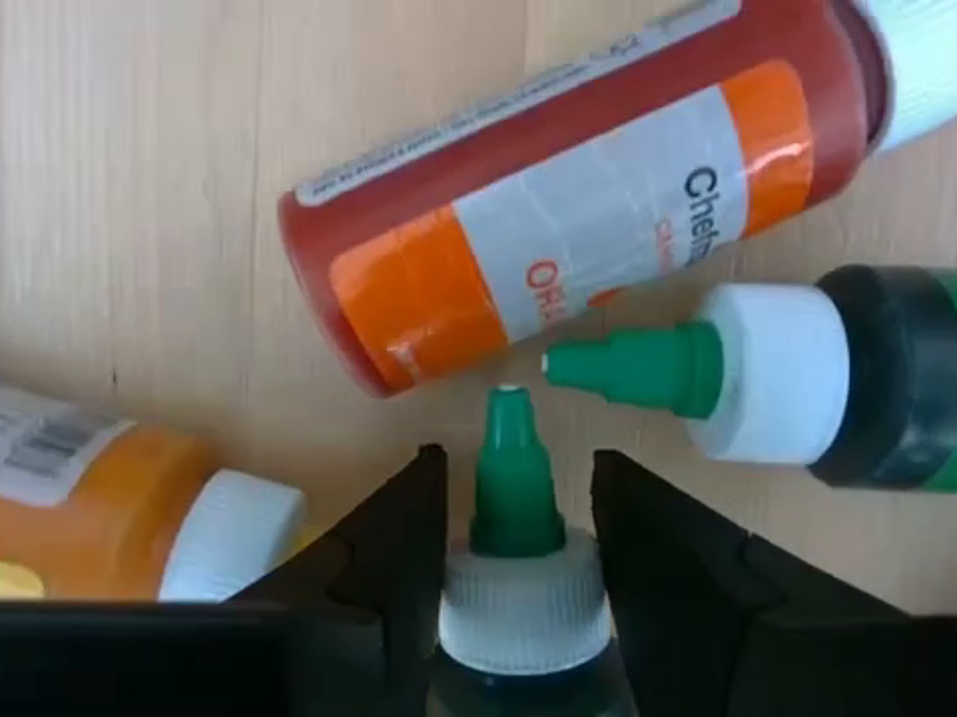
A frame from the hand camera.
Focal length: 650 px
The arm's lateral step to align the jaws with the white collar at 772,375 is 33 mm right.
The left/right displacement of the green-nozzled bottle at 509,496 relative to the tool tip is 2 mm left.
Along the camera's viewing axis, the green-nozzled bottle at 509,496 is 97 mm out.
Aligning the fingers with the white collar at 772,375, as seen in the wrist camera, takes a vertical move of 24 mm up.
